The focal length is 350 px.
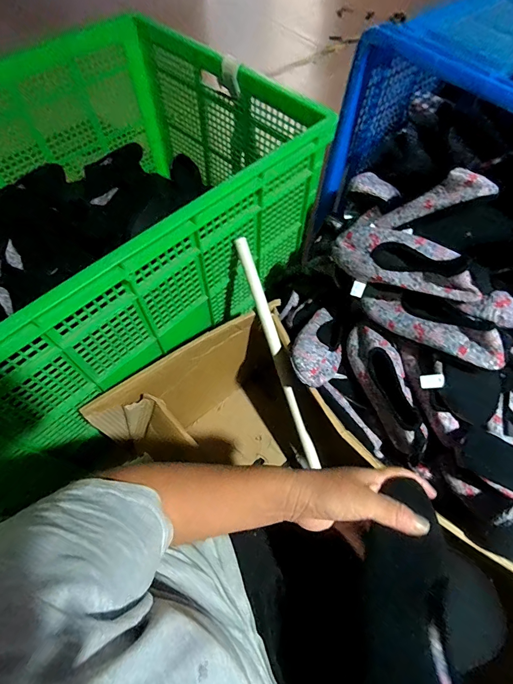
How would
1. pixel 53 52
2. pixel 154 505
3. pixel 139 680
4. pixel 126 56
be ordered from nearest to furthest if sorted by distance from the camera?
pixel 139 680, pixel 154 505, pixel 53 52, pixel 126 56

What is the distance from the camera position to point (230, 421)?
0.910 metres

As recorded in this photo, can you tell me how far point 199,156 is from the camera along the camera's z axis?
107.8 cm

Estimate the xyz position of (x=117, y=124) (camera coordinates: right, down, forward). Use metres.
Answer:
(-0.404, -0.635, 1.023)

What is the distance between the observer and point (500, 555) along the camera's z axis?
20.76 inches

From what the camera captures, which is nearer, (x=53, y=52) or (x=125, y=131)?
(x=53, y=52)

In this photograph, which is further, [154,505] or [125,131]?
[125,131]

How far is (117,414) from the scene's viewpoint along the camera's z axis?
700 millimetres

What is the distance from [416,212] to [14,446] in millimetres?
805

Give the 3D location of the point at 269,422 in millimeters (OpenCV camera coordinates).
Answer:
(34, 216, 943)

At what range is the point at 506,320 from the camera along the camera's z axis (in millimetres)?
544

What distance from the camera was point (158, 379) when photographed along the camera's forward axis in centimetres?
71.2

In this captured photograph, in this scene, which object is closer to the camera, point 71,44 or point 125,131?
point 71,44

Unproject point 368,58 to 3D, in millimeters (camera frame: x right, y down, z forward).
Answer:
(192, -487, 603)

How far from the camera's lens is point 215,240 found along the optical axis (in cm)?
66.3

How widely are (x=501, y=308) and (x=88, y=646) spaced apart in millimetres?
629

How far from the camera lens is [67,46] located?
84.0 centimetres

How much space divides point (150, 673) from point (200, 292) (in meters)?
0.598

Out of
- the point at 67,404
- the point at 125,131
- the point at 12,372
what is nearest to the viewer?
the point at 12,372

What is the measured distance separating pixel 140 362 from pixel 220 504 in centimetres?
42.0

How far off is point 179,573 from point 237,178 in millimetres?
569

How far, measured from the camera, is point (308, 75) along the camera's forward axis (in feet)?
7.430

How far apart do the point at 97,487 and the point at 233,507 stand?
0.440 ft
